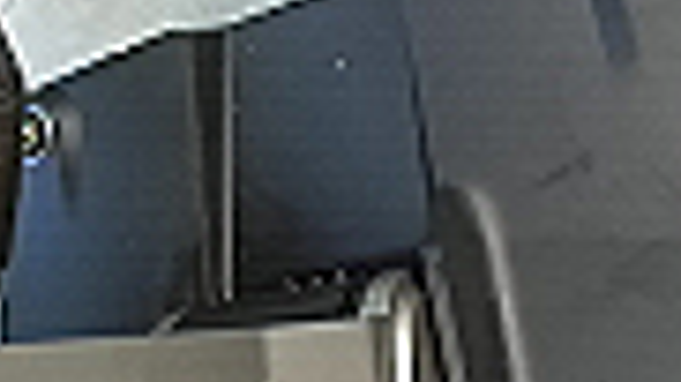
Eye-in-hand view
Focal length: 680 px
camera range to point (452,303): 0.410 metres
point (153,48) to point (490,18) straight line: 0.301 metres
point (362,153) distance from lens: 0.517 metres
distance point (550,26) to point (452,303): 0.189 metres
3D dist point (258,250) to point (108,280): 0.137 metres
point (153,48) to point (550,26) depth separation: 0.163 metres
